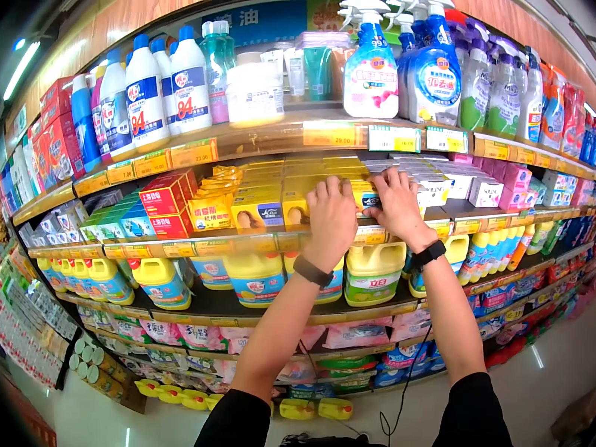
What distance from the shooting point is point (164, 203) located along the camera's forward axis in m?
0.405

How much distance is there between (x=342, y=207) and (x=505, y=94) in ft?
1.430

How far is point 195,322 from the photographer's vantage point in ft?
2.069

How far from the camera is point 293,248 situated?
1.505 ft

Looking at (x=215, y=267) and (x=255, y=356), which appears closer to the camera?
(x=255, y=356)

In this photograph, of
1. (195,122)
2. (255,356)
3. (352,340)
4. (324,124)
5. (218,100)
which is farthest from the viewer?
(352,340)

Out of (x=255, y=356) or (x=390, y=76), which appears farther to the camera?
(x=390, y=76)

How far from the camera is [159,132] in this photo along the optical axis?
338 millimetres

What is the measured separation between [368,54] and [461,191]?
41.0 centimetres

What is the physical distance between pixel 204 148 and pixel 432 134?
37.1cm

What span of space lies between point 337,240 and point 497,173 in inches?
20.58

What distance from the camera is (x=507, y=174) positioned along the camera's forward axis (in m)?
0.399

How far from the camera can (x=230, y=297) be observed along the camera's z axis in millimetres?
831

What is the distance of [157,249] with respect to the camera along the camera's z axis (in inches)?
17.83

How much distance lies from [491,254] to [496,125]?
42.4cm

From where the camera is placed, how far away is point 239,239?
0.448 meters

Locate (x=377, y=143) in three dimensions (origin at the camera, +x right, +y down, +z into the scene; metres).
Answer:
(0.119, -0.124, 0.321)

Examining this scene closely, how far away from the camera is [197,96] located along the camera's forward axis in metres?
0.360

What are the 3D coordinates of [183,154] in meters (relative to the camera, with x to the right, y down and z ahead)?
(-0.193, -0.114, 0.337)

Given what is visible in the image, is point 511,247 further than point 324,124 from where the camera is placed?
Yes

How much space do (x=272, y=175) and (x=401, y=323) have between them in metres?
0.704

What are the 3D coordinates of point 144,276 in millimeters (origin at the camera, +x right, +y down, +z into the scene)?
(-443, 148, 533)

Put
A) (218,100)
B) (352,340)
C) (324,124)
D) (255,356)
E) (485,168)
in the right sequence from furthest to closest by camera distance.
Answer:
(352,340) > (485,168) > (218,100) > (324,124) > (255,356)
